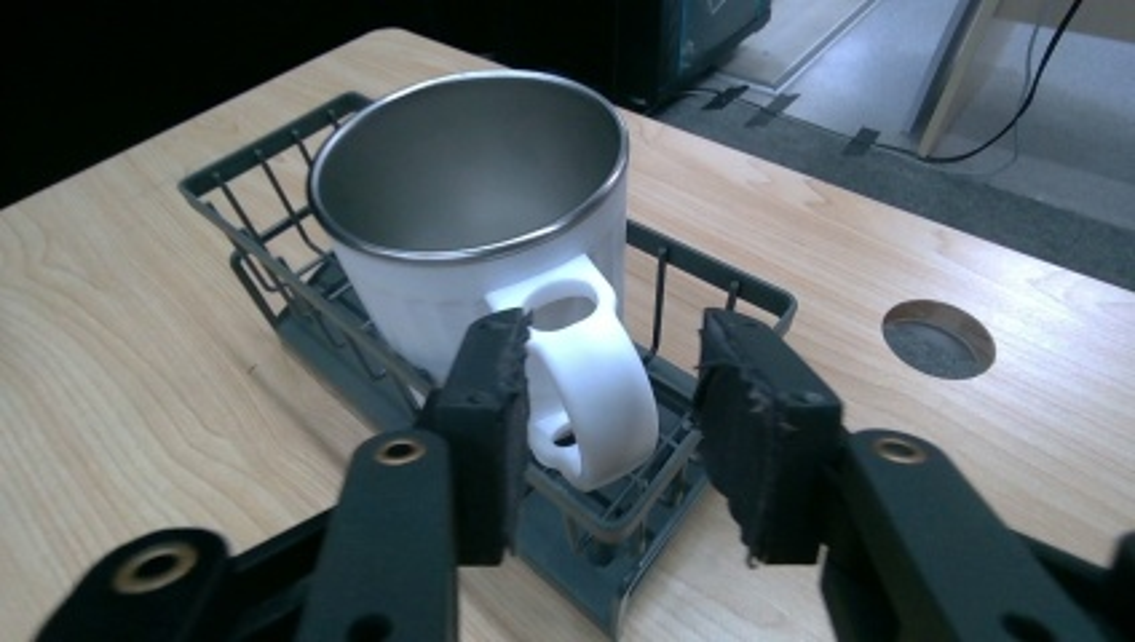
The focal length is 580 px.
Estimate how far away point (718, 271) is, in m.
0.186
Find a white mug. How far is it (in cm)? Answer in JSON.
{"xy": [467, 183], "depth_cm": 18.7}
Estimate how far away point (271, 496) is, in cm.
25.7
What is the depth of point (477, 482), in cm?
7.2
